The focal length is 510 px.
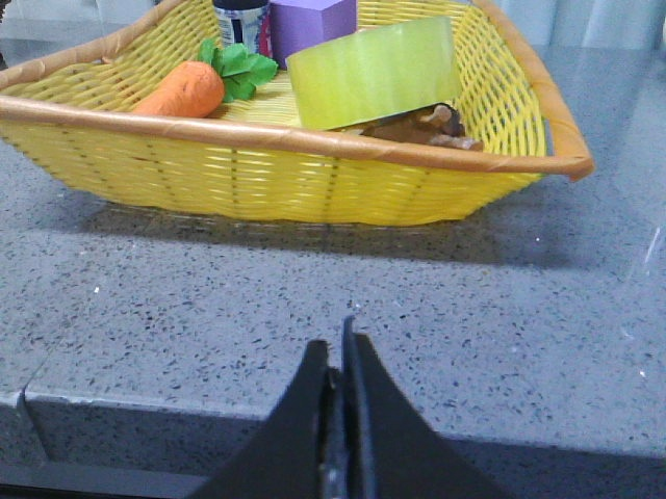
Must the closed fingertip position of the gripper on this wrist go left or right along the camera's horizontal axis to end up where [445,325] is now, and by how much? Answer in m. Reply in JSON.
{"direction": "right", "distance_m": 0.046}

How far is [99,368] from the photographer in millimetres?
191

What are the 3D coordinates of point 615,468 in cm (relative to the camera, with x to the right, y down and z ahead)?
(9.6, 7.8, 17.3)

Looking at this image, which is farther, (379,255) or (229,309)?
(379,255)

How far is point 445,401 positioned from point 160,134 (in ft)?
0.53

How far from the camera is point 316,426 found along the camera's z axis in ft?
0.26

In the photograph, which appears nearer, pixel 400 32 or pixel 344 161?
pixel 344 161

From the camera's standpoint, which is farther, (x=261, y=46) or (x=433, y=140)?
(x=261, y=46)

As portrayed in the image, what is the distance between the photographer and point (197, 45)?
46.7 cm

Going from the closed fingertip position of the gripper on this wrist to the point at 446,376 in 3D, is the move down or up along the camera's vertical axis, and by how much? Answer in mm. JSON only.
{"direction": "down", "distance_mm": 20}

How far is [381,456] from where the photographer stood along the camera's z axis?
0.229 feet

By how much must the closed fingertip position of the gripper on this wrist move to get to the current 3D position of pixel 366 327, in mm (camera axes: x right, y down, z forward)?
(13, 6, 97)

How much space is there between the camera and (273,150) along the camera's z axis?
0.23 metres

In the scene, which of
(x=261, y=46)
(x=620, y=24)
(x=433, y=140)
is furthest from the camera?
(x=620, y=24)

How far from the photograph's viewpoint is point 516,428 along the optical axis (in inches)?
6.90

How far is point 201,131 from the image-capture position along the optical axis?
22.2 cm

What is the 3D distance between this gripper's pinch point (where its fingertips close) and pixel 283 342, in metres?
0.09

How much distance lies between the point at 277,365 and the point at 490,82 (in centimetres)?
26.3

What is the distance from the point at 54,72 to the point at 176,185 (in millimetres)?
120

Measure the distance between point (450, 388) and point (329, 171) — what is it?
0.11 m

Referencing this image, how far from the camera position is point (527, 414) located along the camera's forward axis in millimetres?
180

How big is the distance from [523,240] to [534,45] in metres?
0.52

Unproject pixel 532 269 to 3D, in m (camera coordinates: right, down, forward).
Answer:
(0.100, 0.016, 0.253)

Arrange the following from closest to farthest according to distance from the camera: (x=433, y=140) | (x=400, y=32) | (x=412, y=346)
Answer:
1. (x=412, y=346)
2. (x=400, y=32)
3. (x=433, y=140)

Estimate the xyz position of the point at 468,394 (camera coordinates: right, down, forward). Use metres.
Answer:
(0.050, 0.057, 0.187)

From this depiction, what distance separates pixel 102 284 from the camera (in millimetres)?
233

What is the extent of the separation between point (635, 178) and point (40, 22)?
746mm
